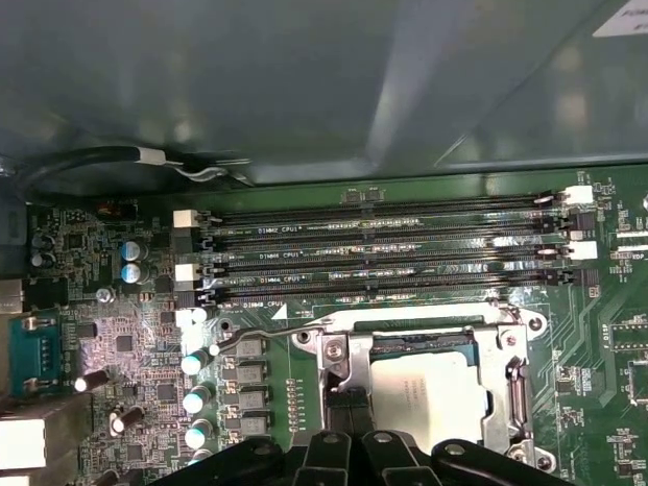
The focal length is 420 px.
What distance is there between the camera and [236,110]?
10.0cm

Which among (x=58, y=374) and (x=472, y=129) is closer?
(x=472, y=129)

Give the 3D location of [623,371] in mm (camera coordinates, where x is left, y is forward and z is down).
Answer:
(-121, 166, 52)

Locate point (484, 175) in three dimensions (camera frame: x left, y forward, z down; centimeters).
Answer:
(-6.5, 16.9, -2.7)

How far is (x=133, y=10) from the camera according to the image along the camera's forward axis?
62 mm

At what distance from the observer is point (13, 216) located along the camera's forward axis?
5.22 inches

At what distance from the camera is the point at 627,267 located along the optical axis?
0.17 metres

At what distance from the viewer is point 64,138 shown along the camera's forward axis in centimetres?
10.8

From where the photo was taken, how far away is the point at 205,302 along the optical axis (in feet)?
0.51

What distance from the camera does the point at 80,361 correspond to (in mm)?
170

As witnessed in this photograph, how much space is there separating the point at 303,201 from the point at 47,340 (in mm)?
119

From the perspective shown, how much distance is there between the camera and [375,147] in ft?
0.45

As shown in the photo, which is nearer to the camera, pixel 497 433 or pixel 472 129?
pixel 472 129

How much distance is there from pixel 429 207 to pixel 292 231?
5.6 cm

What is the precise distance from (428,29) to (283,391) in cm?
14.3

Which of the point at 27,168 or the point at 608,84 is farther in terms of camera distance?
the point at 27,168

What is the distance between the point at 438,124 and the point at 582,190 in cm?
7.5
